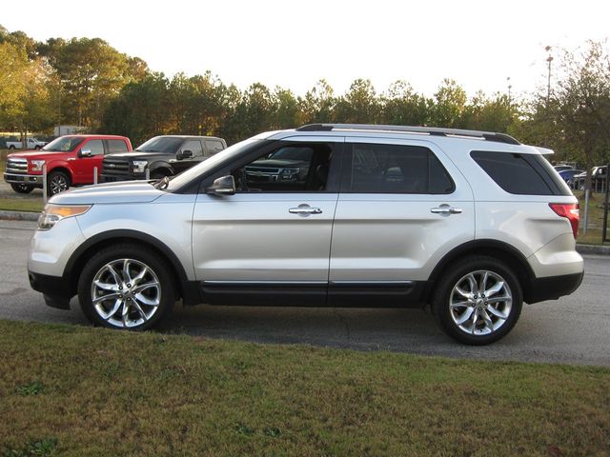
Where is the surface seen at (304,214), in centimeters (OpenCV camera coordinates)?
(0, -12, 575)

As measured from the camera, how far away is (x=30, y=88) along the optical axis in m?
56.5

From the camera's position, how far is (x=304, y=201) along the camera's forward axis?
5785 millimetres

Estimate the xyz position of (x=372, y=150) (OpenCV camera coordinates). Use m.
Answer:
(0.59, -0.68, 6.01)

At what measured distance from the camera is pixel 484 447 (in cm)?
359

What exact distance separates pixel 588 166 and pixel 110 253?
23.5 metres

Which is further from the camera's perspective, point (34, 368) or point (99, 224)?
point (99, 224)

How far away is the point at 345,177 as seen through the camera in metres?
5.90

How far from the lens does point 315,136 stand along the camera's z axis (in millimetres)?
6035

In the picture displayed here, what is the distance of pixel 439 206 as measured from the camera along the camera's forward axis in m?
5.88

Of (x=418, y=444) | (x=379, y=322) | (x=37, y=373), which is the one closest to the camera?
(x=418, y=444)

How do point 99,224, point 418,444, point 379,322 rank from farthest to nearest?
point 379,322, point 99,224, point 418,444

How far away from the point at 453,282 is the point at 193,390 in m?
2.62

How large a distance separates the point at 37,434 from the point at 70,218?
2.60 m

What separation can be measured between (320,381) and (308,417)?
1.96ft

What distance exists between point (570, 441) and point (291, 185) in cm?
319

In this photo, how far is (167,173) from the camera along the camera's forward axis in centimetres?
1839

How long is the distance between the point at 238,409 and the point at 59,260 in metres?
2.57

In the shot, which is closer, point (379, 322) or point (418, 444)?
point (418, 444)

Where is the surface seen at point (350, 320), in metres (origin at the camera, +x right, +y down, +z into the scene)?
(0.44, 0.89, 6.71)

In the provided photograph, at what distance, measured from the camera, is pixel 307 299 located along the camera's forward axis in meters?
5.84

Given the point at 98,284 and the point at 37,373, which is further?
the point at 98,284

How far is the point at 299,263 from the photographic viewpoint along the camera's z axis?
5773 mm
